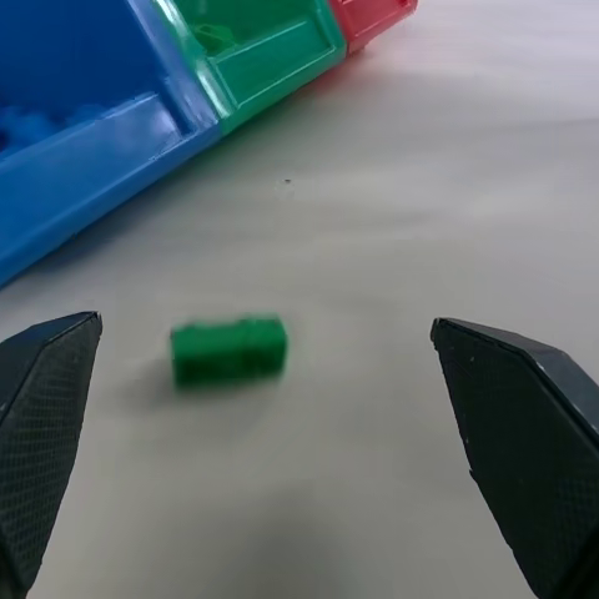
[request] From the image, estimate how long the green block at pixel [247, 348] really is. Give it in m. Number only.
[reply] 0.031
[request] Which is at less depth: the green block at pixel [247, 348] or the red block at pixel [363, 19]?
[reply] green block
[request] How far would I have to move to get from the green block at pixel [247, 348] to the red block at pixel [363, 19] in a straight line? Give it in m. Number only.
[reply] 0.239
